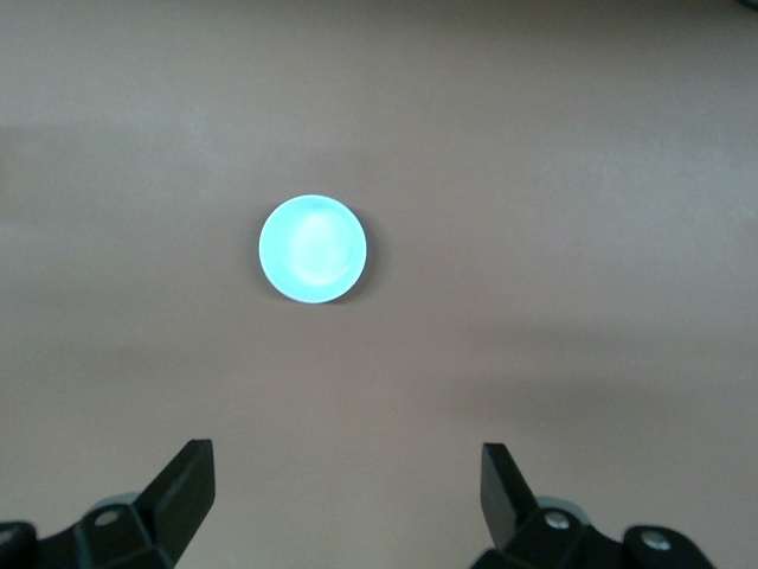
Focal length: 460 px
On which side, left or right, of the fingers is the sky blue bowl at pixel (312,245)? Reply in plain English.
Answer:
From the hand's current position, the sky blue bowl at pixel (312,245) is to the left.
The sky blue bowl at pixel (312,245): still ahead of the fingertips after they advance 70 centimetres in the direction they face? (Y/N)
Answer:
N
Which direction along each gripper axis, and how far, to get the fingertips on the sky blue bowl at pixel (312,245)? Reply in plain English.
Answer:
The fingertips will meet the sky blue bowl at pixel (312,245) after a gripper-frame move of 6.9 centimetres left, 6.3 centimetres up and 39.9 centimetres forward.
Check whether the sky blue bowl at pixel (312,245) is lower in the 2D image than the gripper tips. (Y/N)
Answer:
N.
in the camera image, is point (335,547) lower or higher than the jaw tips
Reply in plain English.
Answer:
Point (335,547) is lower in the camera image.
